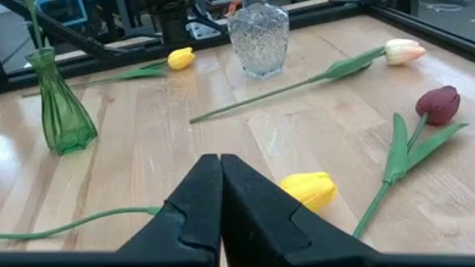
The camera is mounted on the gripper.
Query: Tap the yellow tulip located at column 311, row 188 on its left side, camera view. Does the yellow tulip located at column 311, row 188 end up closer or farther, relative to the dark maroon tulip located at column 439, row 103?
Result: closer
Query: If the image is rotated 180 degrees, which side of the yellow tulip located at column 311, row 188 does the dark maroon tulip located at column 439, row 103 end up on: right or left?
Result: left
